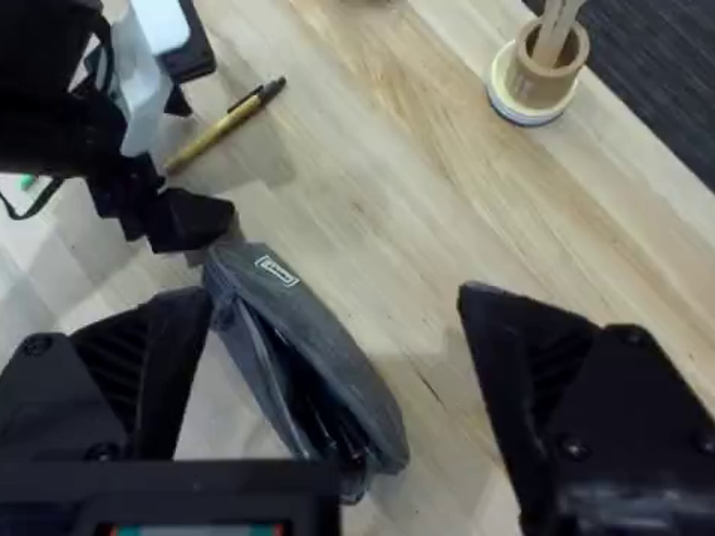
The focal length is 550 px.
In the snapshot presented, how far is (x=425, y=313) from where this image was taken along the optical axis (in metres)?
0.493

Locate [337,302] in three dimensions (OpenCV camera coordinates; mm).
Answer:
(-19, 32, 494)

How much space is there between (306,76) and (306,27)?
5.4 centimetres

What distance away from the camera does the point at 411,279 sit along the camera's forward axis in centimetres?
49.8

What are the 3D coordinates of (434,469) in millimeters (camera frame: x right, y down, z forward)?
(65, 172, 470)

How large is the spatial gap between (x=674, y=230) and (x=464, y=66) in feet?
0.808

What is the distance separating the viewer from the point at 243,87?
0.530 metres

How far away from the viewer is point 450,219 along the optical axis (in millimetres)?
508

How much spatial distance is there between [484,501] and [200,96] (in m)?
0.454

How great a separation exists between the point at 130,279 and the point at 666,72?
1.530m

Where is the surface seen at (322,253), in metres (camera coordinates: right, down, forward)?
(-0.033, -0.013, 0.502)

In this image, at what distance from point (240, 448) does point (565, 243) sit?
0.343 m

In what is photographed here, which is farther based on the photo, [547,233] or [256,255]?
[547,233]

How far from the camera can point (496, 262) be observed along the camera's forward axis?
0.501 metres

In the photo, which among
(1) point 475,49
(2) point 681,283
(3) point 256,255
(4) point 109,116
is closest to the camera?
(4) point 109,116

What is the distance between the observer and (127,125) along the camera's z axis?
1.136ft

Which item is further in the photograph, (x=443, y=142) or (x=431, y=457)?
(x=443, y=142)

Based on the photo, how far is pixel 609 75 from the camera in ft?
4.882

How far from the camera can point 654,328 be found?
0.492 meters

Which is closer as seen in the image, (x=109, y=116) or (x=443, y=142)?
(x=109, y=116)

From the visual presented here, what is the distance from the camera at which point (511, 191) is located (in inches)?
20.20

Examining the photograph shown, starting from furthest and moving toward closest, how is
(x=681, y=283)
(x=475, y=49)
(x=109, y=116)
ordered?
1. (x=475, y=49)
2. (x=681, y=283)
3. (x=109, y=116)

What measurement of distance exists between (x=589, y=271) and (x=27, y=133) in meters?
0.453
